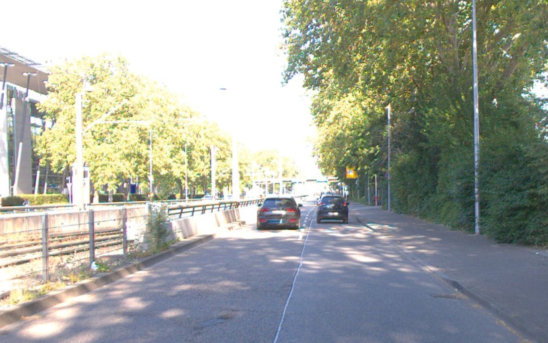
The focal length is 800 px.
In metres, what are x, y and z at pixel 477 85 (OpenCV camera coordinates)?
(8.13, -3.32, 31.75)

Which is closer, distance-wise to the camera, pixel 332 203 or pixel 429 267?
pixel 429 267

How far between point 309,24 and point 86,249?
21.4m

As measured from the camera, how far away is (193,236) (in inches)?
1059

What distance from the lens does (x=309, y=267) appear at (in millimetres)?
17518

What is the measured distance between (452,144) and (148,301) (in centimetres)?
2087

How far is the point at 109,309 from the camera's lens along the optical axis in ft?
36.7

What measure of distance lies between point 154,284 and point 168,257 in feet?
18.0

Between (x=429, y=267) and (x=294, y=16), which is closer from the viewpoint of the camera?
(x=429, y=267)

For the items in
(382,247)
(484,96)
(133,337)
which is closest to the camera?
(133,337)

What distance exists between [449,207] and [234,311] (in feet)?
77.8

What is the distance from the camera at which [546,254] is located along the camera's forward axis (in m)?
18.2

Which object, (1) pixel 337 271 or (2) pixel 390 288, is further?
(1) pixel 337 271

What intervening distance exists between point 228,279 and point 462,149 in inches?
655

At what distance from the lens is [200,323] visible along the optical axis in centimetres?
981

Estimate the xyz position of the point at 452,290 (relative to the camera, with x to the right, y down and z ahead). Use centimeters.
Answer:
(301, 192, 1341)

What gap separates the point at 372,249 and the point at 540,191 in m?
5.56

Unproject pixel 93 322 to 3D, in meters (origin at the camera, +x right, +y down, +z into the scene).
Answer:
(-2.14, 1.72, 9.84)

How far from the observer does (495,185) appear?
21.1 meters

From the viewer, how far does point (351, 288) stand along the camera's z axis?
45.0 feet

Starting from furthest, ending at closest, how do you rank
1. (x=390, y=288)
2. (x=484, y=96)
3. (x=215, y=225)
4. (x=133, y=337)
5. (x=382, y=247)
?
(x=215, y=225) > (x=484, y=96) > (x=382, y=247) > (x=390, y=288) > (x=133, y=337)

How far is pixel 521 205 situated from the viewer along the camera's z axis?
64.7ft

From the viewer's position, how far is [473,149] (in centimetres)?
2979
